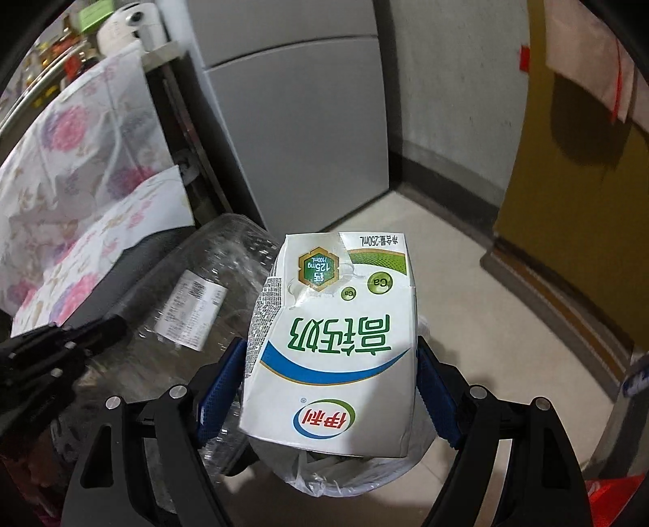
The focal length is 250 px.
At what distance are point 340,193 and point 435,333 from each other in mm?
511

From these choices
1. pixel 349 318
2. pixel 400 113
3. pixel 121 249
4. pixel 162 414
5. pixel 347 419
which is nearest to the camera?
pixel 162 414

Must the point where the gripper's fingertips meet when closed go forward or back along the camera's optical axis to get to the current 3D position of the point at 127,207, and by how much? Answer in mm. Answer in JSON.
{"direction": "forward", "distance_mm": 181}

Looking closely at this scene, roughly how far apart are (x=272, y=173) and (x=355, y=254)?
1.808 feet

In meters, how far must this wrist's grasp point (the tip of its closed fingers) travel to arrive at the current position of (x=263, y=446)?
0.227

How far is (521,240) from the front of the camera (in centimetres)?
54.2

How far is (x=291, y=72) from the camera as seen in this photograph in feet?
1.420

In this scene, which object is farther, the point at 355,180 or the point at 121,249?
the point at 355,180

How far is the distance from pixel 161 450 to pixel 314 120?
68.2 cm

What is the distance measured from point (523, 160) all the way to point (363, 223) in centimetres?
56.4

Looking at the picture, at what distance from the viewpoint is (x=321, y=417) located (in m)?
0.081

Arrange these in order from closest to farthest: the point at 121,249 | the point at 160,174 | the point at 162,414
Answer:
1. the point at 162,414
2. the point at 121,249
3. the point at 160,174

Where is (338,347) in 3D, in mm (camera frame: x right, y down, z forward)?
(5, 29, 99)

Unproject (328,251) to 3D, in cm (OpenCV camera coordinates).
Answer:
(0.1, -1.2, 12.6)

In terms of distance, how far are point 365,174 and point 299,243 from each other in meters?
0.751

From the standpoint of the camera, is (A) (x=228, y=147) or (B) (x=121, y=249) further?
(A) (x=228, y=147)

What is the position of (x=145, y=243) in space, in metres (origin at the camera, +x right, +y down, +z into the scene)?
(-0.187, -0.034, 0.206)

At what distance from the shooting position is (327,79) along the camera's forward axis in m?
0.492

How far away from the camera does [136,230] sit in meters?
0.221

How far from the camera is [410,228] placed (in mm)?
803

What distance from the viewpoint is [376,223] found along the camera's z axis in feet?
2.755

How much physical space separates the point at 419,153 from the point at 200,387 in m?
0.936

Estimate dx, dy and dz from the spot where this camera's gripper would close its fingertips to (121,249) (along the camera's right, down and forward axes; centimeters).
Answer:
(-22.8, -6.6, 7.7)

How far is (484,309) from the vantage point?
58.4 centimetres

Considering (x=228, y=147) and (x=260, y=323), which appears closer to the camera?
(x=260, y=323)

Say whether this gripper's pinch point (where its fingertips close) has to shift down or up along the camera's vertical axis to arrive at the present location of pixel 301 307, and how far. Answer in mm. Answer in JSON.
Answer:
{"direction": "up", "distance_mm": 22}

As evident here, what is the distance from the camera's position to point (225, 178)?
681 mm
